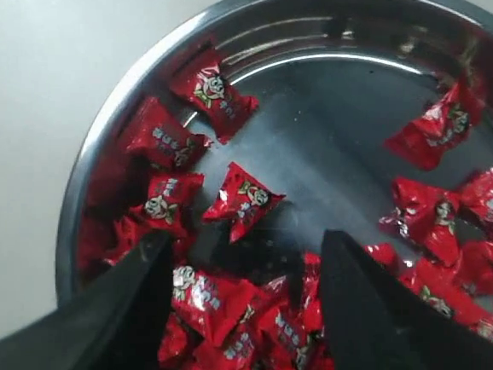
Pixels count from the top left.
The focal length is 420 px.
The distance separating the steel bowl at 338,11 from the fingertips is 0.130 m.
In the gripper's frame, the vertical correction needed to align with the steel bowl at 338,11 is 0.062 m up.
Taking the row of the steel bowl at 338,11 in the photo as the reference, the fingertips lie below it.
